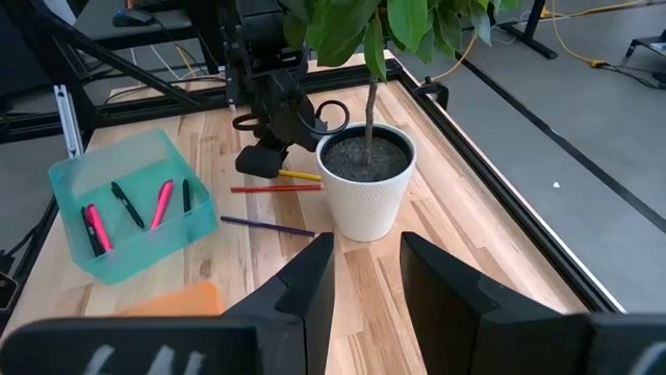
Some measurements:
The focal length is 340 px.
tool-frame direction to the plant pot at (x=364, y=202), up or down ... down
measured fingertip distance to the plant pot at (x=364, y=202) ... 32.1 centimetres
